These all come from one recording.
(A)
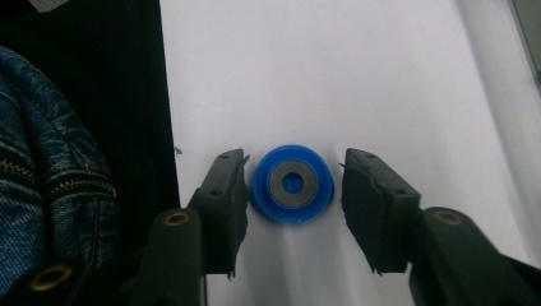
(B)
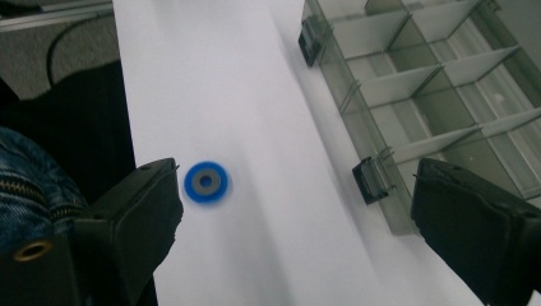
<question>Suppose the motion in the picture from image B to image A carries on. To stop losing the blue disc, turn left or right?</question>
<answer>right</answer>
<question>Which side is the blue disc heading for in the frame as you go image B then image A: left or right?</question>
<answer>right</answer>
